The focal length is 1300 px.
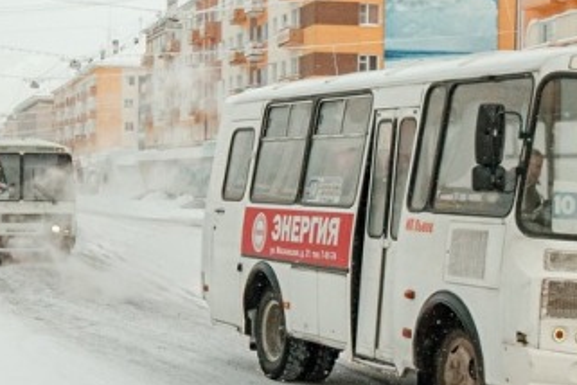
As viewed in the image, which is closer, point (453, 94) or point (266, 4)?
point (453, 94)

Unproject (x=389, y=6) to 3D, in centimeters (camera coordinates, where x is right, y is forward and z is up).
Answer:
(544, 7027, 1006)

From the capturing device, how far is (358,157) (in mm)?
11127

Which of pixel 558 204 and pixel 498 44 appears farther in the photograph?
pixel 498 44

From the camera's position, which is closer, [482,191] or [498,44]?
[482,191]

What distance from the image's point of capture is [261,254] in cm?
1278

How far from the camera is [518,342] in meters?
8.41

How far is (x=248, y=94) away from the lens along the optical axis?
45.2 feet

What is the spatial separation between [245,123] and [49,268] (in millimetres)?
14716

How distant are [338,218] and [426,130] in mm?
1455

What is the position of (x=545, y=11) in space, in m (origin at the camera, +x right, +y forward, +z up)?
(10.07, 51.09, 7.08)

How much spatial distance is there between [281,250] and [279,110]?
1527mm

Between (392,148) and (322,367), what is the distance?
2.56m

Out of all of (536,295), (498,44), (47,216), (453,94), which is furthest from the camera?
(498,44)

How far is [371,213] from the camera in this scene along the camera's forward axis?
425 inches

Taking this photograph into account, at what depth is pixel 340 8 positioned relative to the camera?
70.7 meters

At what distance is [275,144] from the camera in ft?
42.5

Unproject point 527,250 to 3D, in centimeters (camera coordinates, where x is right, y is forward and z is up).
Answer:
(154, 843, -38)

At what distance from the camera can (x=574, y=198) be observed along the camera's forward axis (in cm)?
851

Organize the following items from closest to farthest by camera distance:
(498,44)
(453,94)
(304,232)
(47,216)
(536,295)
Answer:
(536,295)
(453,94)
(304,232)
(47,216)
(498,44)

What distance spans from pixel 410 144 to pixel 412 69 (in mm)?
687

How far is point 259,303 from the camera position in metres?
12.9

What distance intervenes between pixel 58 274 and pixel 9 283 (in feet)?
7.59
